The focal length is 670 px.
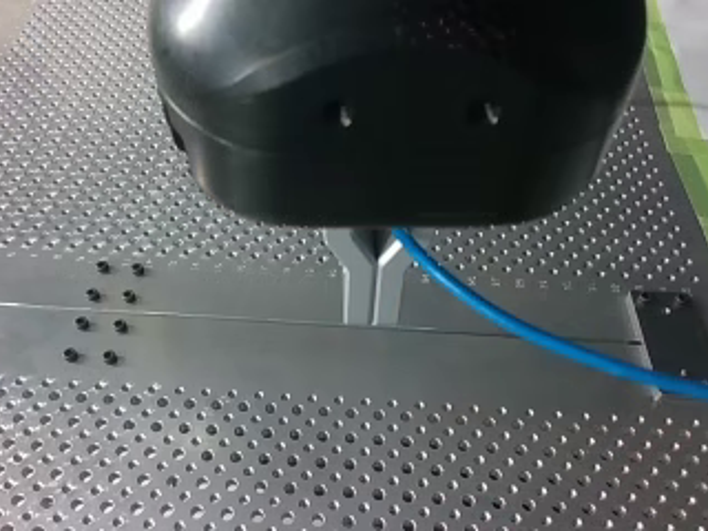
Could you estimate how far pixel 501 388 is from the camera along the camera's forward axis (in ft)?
1.680

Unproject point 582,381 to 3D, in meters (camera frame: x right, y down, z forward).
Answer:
(0.174, 0.089, 0.520)

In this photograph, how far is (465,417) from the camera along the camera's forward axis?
49.4 cm

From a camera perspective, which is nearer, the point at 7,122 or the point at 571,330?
the point at 571,330

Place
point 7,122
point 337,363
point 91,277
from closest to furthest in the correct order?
point 337,363
point 91,277
point 7,122

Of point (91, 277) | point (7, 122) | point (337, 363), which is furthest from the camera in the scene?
point (7, 122)

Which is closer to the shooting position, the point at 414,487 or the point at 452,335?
the point at 414,487

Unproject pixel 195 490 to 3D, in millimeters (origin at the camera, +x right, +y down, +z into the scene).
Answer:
(-107, 151, 445)

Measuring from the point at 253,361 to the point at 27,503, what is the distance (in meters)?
0.181

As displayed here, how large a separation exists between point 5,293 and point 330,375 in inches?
11.02

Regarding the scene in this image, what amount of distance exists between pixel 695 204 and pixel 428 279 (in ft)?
0.916

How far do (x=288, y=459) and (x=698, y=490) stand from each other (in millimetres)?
280

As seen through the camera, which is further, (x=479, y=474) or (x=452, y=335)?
(x=452, y=335)

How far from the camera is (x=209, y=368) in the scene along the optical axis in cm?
50.8

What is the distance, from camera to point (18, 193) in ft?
2.044

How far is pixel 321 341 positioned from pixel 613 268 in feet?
0.871

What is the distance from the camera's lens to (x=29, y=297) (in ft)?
1.782

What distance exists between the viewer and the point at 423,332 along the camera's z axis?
54.1 cm

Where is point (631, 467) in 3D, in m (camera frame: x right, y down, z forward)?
(0.193, 0.141, 0.476)

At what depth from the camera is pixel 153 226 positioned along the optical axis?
0.603 meters

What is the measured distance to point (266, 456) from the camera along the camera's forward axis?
0.463 meters

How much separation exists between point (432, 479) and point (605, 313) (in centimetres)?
21.3

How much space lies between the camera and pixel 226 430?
47.5 cm
